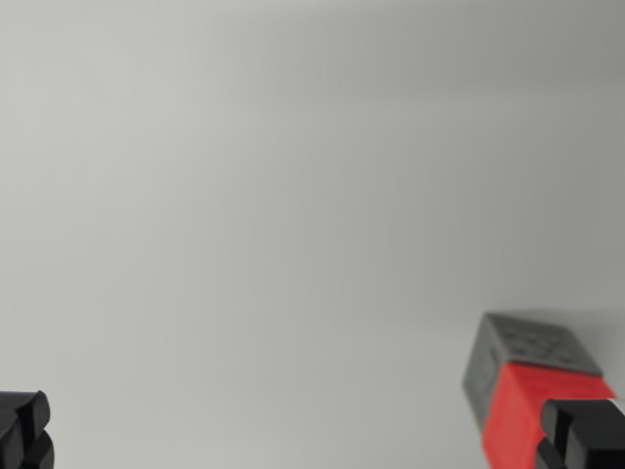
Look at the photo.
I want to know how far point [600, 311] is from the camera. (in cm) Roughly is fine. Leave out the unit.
38
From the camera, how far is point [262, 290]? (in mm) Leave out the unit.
383
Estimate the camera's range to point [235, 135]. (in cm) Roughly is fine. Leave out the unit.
35
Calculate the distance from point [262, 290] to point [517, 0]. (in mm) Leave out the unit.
217
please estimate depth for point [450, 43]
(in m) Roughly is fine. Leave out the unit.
0.34
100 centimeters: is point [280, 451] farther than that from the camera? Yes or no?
No.
